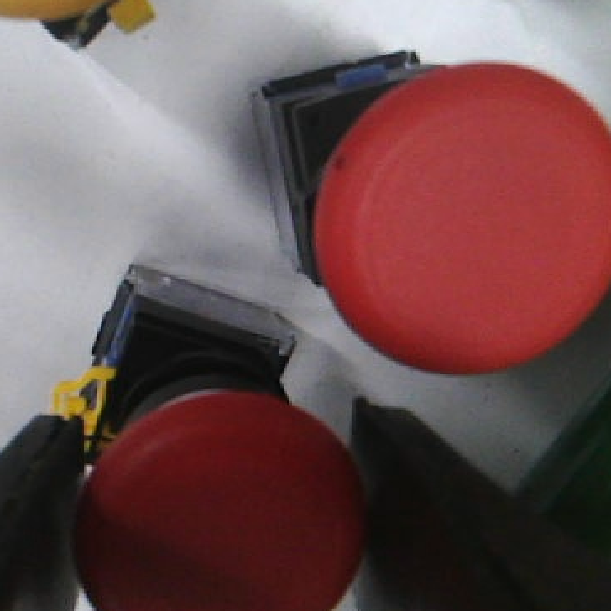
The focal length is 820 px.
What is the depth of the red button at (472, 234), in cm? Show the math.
Actual span ≈ 3.8 cm
Endpoints: (472, 64), (472, 371)
Span in the image = 371 − 64 = 307 px
Distance = focal length × actual span ÷ span in the image = 820 × 3.8 ÷ 307 = 10.1 cm
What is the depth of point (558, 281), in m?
0.101
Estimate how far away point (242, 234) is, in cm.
17.4
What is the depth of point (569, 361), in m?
0.189
